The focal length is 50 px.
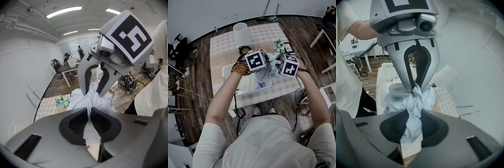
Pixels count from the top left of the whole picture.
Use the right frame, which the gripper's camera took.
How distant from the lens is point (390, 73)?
1.284 feet

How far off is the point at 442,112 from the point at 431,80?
1.486 feet

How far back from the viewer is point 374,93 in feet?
2.806

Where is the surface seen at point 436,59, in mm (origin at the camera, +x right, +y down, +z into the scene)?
(38, -57, 106)

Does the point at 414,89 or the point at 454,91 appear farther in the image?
the point at 454,91

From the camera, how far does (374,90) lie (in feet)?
2.928

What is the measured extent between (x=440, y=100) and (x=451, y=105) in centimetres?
24.0

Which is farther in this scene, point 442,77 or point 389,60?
point 389,60

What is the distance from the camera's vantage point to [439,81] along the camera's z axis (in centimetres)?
38.7

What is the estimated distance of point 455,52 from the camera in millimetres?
1364

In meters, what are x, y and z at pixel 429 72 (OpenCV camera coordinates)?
(0.021, -0.025, 0.106)

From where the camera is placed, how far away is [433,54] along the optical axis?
103mm

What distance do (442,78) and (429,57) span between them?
30.8 centimetres

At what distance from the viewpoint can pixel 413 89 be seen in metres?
0.104

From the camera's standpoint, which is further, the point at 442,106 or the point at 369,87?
the point at 369,87

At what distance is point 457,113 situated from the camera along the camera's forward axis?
606 millimetres

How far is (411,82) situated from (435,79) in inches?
13.69
